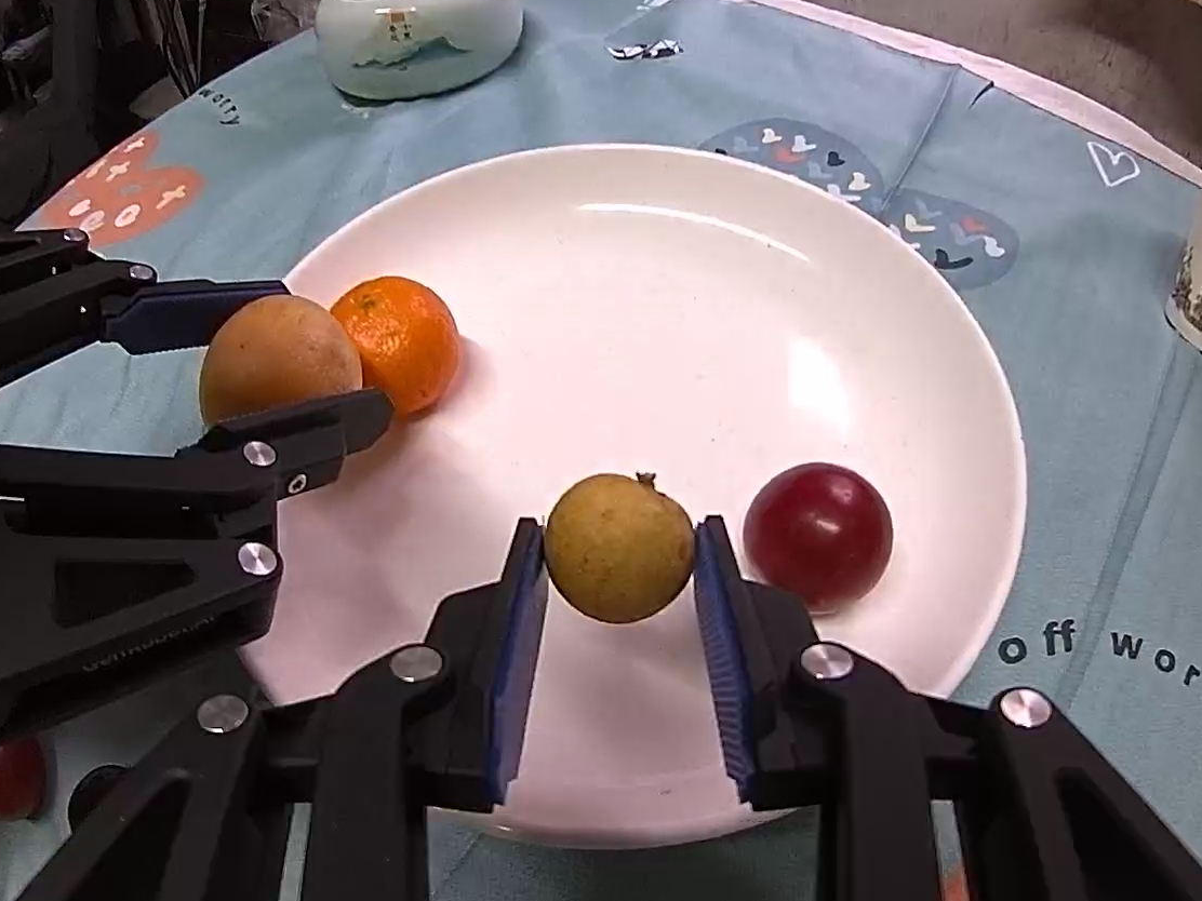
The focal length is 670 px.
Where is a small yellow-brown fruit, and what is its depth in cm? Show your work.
Pixel: (619, 548)
Opposite edges: (545, 548), (694, 548)
Apparent size = 694 - 545 = 149 px
True size ≈ 2.5 cm
Depth = focal length · true size / apparent size = 670 · 2.5 / 149 = 11.2 cm
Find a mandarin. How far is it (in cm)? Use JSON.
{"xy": [398, 340], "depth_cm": 19.2}
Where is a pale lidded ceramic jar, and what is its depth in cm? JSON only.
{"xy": [417, 16], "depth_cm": 32.6}
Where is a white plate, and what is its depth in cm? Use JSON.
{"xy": [633, 227], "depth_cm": 26.7}
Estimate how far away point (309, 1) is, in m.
0.875
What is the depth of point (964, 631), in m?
0.138
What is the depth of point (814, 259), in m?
0.245
